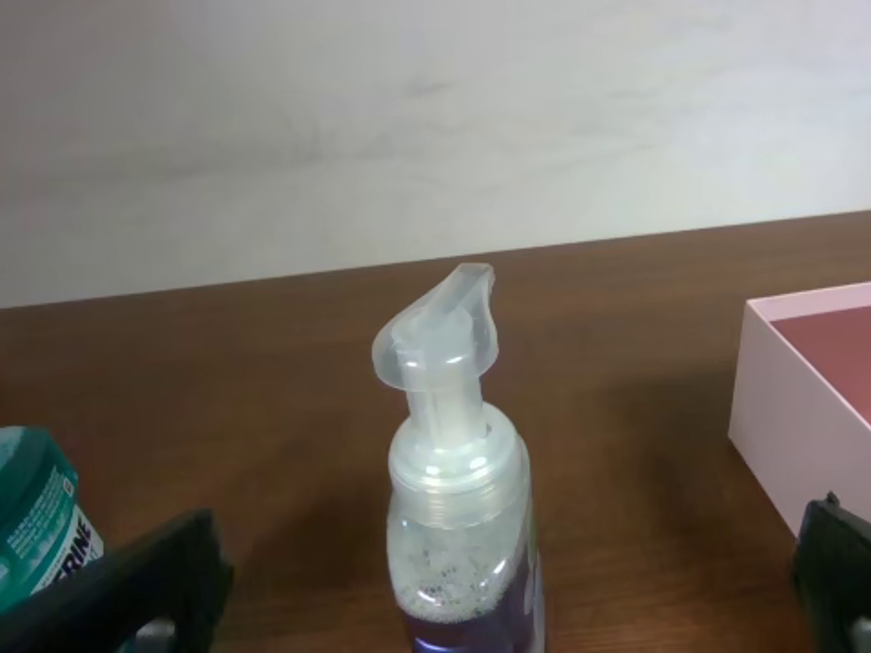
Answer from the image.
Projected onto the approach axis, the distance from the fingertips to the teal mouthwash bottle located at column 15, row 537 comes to 60 mm.
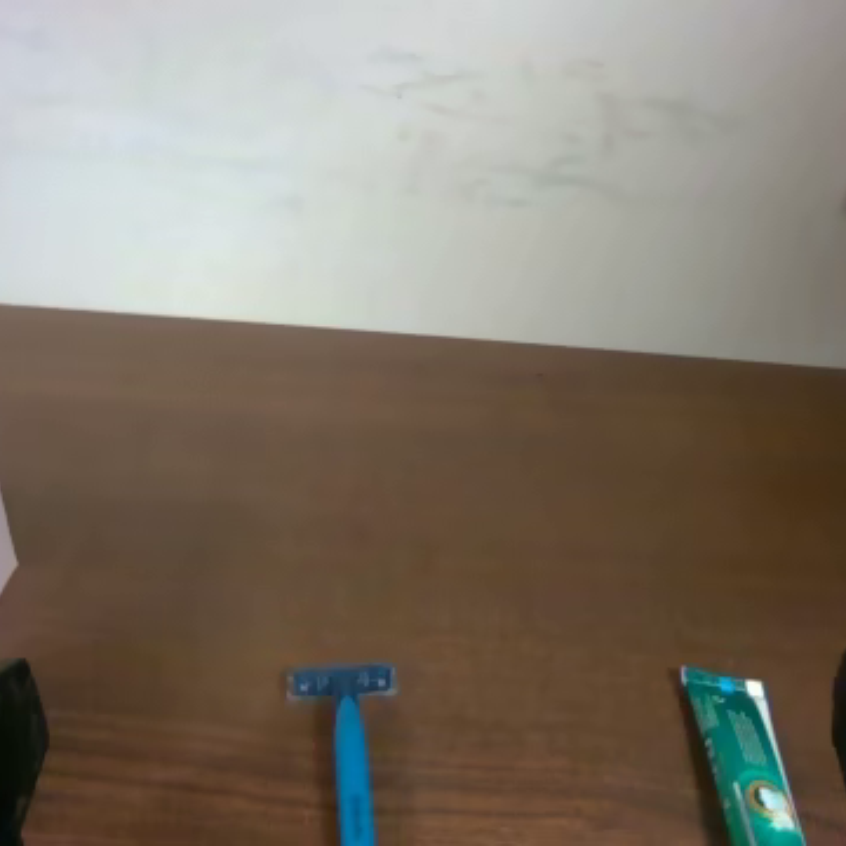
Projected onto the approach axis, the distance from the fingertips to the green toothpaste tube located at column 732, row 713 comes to 154 mm.
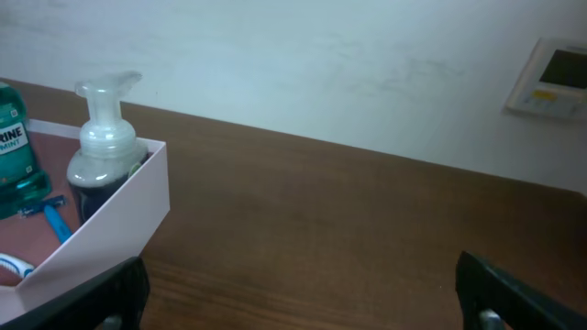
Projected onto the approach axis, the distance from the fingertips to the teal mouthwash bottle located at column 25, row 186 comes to 210 mm.
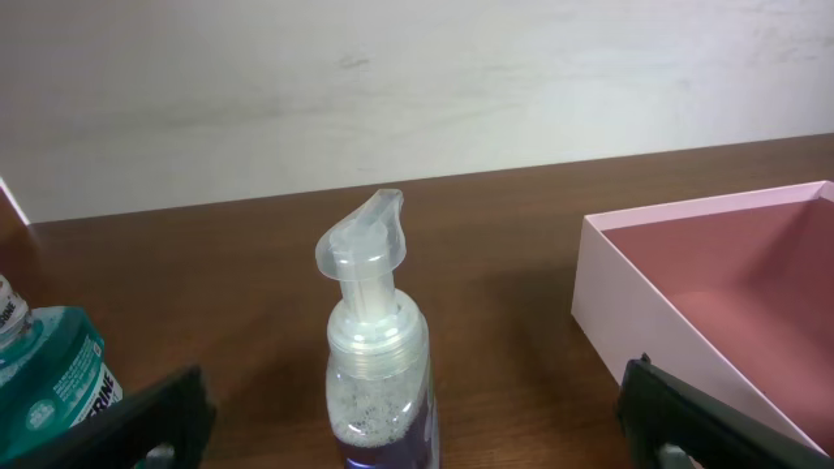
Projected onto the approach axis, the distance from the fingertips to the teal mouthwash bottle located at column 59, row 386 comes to 60 mm.
